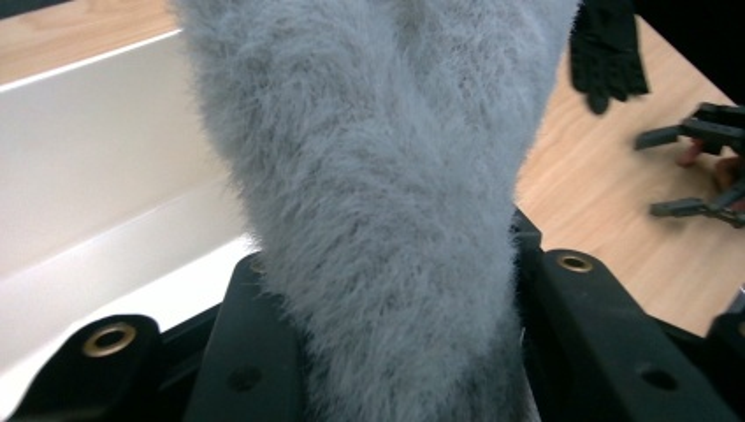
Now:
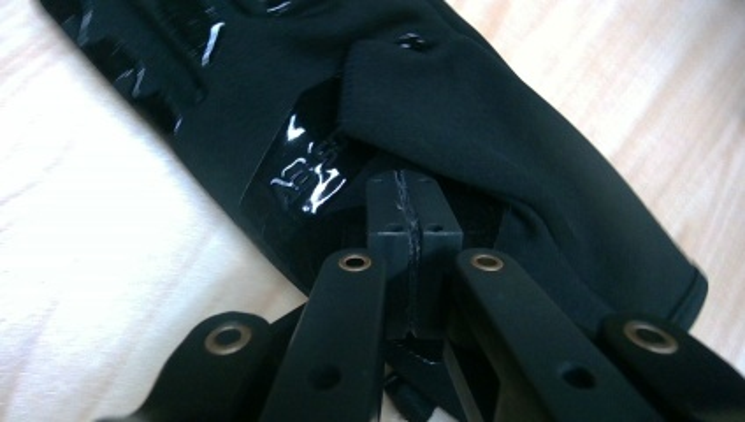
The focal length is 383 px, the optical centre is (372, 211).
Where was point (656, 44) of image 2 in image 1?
[601, 178]
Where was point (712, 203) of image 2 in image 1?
[615, 240]
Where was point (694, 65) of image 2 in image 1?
[617, 189]
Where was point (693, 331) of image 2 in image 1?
hidden
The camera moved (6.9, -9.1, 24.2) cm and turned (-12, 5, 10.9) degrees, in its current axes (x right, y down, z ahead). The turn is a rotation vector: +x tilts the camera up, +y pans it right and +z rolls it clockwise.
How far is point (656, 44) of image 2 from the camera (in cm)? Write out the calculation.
Match in image 1: (601, 178)
Lens distortion: small
Corrected for the turn = (601, 178) rotated by (12, -5, -10.9) degrees = (550, 58)
Shift in x = 550 - 656 = -106 px
Pixels from centre = 550 - 372 = 178 px
Depth = (focal length * move right - pixels from centre * move ahead) / shift = (383 * 6.9 - 178 * 24.2) / (-106) = (2642.7 - 4307.6) / (-106) = -1664.9 / (-106) = 15.7 cm
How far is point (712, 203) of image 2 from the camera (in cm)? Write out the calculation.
Match in image 1: (615, 240)
Lens distortion: small
Corrected for the turn = (615, 240) rotated by (12, -5, -10.9) degrees = (568, 118)
Shift in x = 568 - 712 = -144 px
Pixels from centre = 568 - 372 = 196 px
Depth = (focal length * move right - pixels from centre * move ahead) / shift = (383 * 6.9 - 196 * 24.2) / (-144) = (2642.7 - 4743.2) / (-144) = -2100.5 / (-144) = 14.6 cm
